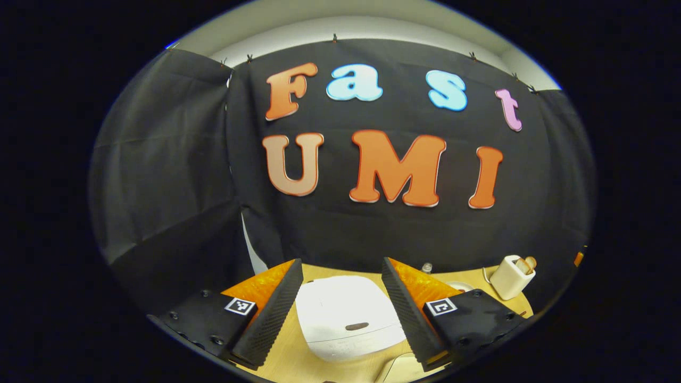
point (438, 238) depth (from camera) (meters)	0.612
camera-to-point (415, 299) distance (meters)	0.077
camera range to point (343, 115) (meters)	0.582
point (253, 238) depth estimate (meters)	0.898
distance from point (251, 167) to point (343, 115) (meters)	0.544
